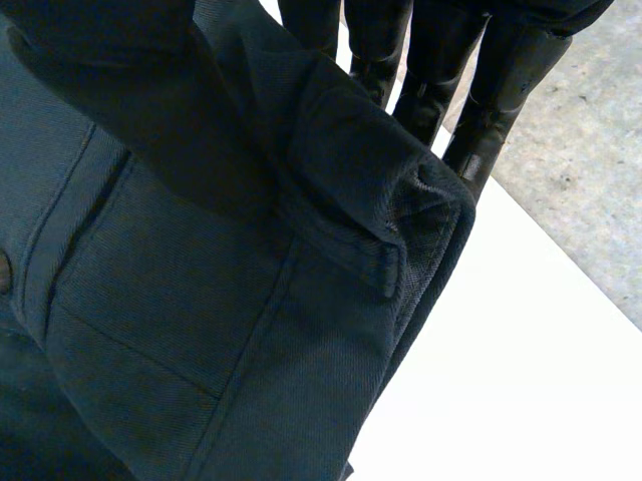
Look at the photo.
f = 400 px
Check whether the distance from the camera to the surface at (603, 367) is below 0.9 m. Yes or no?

Yes

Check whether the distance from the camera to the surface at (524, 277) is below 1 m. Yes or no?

Yes

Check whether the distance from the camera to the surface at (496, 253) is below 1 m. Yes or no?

Yes

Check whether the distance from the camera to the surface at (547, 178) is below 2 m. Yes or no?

Yes

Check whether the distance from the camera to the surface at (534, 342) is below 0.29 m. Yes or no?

No

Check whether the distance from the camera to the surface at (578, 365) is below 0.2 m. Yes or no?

No

